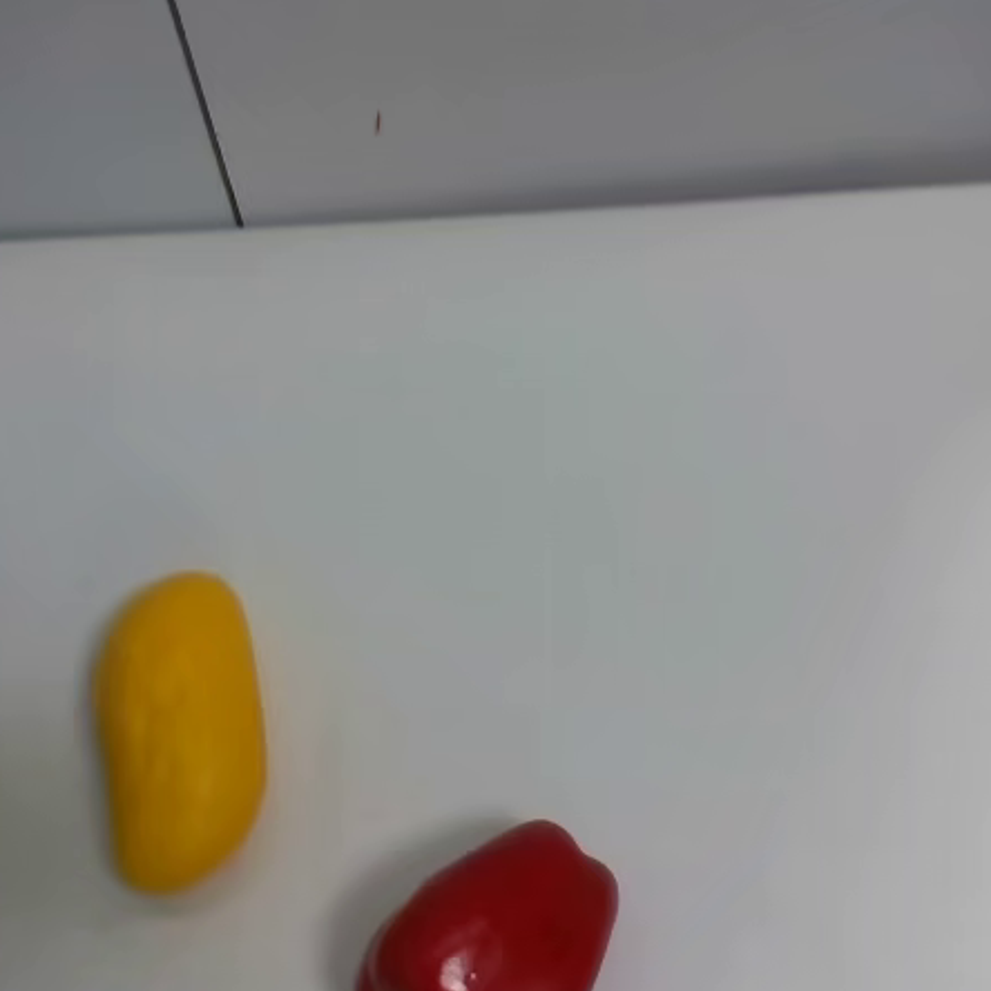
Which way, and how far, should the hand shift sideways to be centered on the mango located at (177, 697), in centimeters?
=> left by 11.9 centimeters
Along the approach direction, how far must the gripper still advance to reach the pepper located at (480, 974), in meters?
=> approximately 0.234 meters
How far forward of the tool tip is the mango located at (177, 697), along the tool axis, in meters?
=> approximately 0.331 meters
